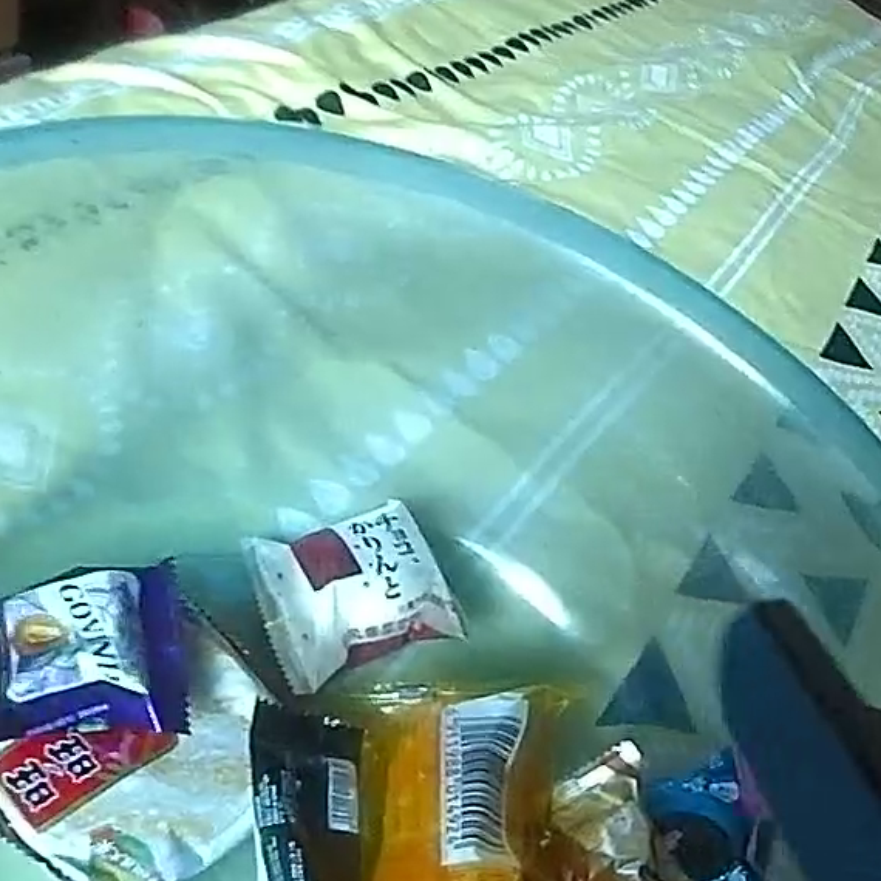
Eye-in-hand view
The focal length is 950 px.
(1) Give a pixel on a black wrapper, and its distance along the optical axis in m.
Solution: column 299, row 866, 0.216 m
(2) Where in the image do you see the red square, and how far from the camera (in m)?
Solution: column 353, row 589, 0.283 m
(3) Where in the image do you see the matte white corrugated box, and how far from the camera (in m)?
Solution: I can't tell, because I don't see any matte white corrugated box.
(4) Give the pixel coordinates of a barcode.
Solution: column 470, row 819
